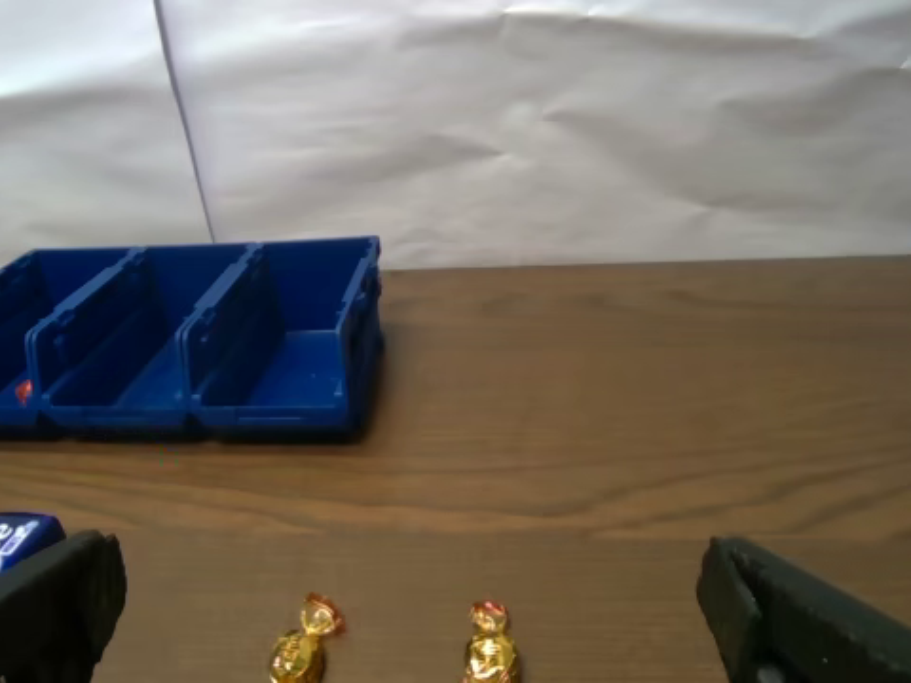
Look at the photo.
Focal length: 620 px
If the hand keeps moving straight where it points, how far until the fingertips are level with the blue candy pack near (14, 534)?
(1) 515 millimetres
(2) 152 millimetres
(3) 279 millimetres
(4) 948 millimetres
2

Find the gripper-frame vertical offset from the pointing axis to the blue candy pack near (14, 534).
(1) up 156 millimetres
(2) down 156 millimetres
2

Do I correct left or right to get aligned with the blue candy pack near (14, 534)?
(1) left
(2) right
1

